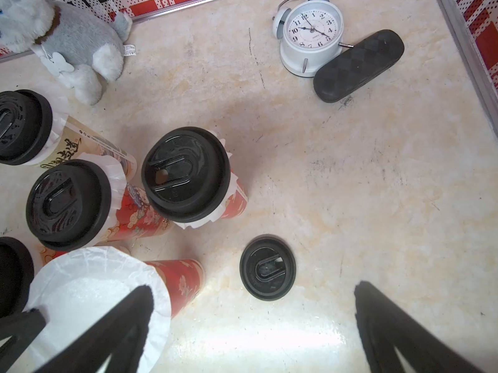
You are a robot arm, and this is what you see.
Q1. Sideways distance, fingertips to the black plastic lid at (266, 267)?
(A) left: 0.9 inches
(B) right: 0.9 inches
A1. B

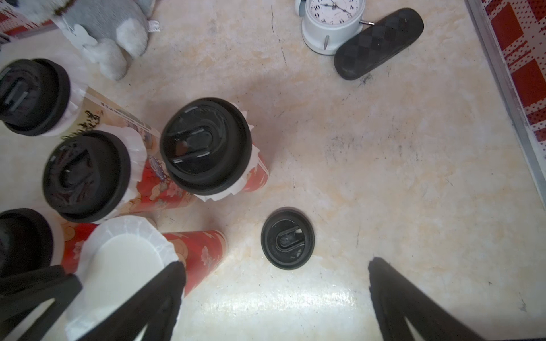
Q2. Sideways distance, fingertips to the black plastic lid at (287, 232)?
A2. right: 0.7 inches

